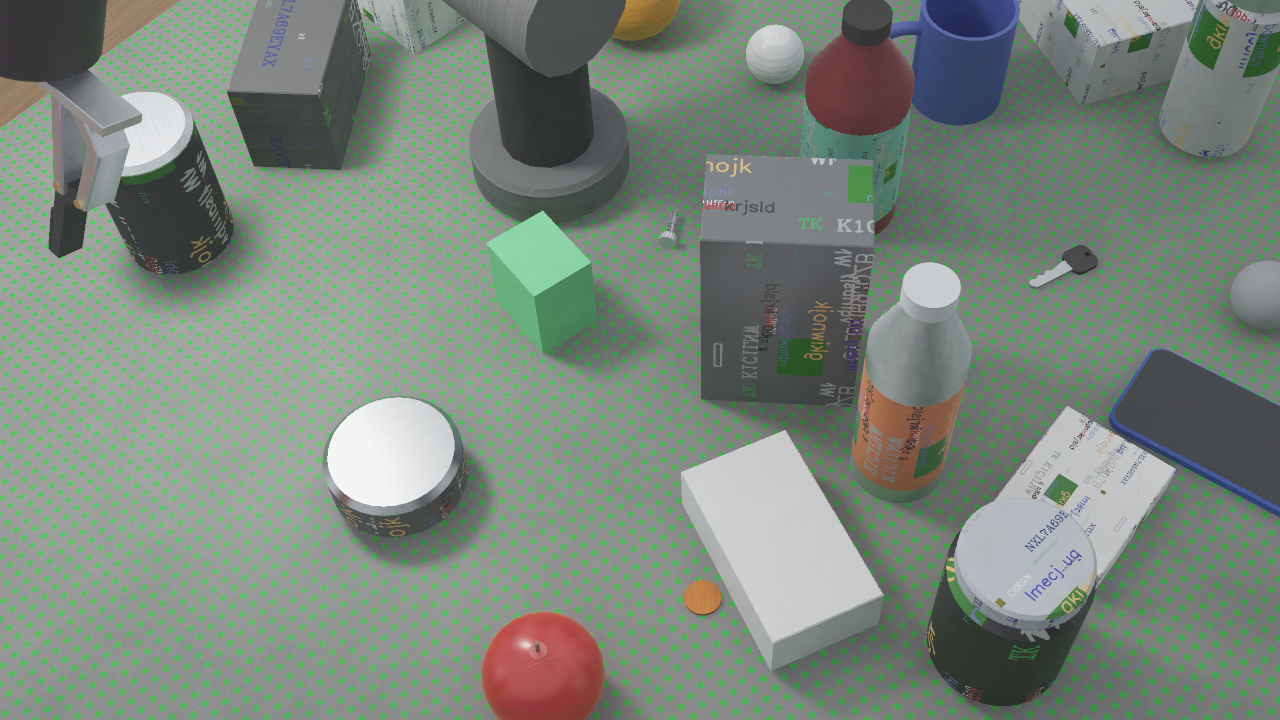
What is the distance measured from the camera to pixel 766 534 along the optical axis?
862mm

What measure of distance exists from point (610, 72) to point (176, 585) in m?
0.49

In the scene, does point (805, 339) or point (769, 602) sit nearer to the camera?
point (769, 602)

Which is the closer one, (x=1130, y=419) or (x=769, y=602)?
(x=769, y=602)

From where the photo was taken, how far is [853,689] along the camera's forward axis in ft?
2.78

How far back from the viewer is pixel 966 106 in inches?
42.32

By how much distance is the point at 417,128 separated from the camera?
1109mm

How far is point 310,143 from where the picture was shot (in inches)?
42.00

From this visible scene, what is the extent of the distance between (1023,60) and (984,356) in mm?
277

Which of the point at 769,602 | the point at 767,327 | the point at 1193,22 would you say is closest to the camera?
the point at 769,602

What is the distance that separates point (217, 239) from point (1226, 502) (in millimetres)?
677

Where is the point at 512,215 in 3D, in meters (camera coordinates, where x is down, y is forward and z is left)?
(-0.101, 1.050, 0.089)

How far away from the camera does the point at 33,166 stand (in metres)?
1.10

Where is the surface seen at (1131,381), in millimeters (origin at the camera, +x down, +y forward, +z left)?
(14, 950, -311)

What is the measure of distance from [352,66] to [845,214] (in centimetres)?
44.2

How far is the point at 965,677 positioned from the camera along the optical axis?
820 mm

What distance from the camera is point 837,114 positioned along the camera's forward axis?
3.077 ft
